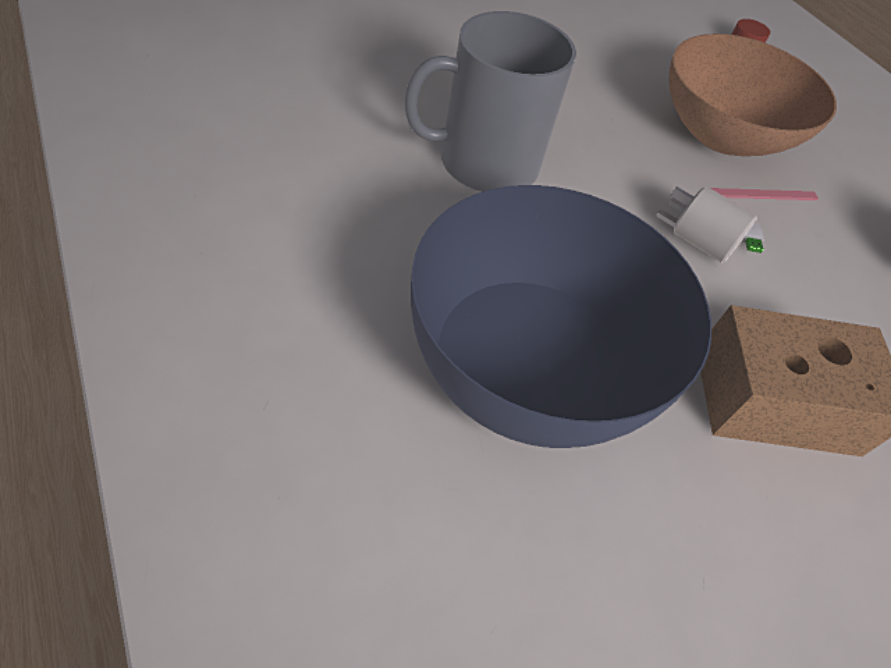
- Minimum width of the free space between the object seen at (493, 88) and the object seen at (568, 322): 0.075m
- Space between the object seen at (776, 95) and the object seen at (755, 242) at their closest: 0.069m
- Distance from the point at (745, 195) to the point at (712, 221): 0.107m
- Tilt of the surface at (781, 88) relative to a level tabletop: 58°
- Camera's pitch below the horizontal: 53°
